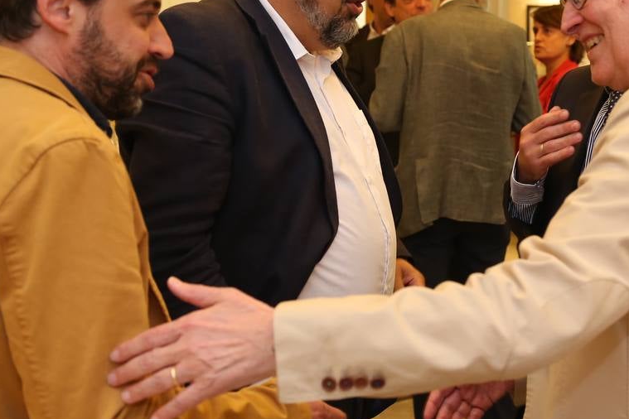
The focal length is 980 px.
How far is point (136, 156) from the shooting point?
1.76 m

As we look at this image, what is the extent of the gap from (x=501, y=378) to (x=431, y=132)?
2.71 meters

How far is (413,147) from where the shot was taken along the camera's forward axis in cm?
388

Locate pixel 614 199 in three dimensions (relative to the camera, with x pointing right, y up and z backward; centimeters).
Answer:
(38, 1, -119)

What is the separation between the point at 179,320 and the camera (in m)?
1.20

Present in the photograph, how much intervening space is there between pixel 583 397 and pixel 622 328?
0.13m

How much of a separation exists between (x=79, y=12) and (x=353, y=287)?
0.81m

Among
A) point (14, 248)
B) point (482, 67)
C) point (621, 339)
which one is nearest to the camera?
point (14, 248)

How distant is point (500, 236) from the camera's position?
3.87 m

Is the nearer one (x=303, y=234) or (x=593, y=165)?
(x=593, y=165)

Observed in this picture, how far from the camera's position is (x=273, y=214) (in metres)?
1.79

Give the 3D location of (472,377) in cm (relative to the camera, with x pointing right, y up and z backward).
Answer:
(19, -20, -118)

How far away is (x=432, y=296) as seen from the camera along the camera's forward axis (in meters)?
1.19

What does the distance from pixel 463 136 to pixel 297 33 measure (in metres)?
1.97

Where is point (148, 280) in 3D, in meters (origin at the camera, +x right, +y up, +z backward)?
(-0.21, -0.09, -1.27)

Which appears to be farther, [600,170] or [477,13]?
[477,13]

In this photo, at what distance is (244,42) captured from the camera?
5.97ft

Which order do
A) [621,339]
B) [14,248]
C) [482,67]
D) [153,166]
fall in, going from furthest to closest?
[482,67] > [153,166] > [621,339] > [14,248]

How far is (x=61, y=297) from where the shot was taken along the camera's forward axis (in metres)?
1.11

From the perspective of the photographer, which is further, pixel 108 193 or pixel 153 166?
pixel 153 166

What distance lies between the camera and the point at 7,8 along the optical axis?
4.06 feet

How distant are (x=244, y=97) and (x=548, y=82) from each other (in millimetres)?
2809

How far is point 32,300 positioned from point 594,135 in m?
1.45
